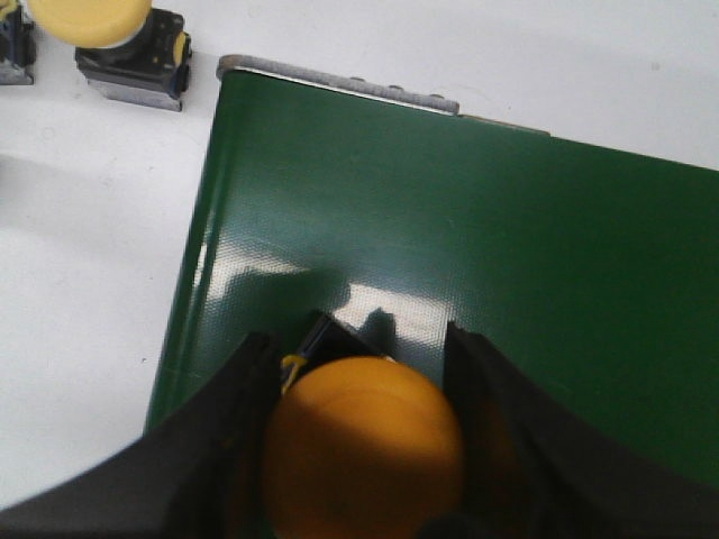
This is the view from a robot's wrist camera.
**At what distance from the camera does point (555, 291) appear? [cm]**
Approx. 18.4 centimeters.

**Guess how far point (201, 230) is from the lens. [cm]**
Approx. 17.7 centimeters.

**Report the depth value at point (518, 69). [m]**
Approx. 0.263 meters.

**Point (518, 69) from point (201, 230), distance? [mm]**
Approx. 172 millimeters.

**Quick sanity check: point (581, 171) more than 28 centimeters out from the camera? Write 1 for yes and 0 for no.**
0

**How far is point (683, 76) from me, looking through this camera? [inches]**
Approx. 10.7 inches.

